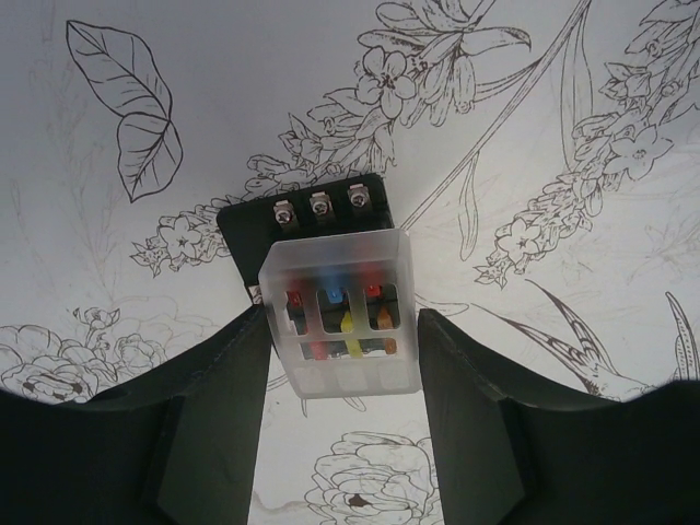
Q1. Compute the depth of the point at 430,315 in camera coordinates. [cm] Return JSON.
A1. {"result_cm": 13.3}

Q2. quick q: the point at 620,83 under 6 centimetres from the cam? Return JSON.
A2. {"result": false}

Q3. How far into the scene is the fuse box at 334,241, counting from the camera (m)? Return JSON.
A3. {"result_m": 0.149}

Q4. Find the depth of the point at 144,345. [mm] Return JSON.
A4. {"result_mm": 222}

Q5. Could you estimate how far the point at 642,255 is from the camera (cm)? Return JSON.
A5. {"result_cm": 17.9}

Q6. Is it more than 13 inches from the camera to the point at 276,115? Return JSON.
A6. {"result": false}

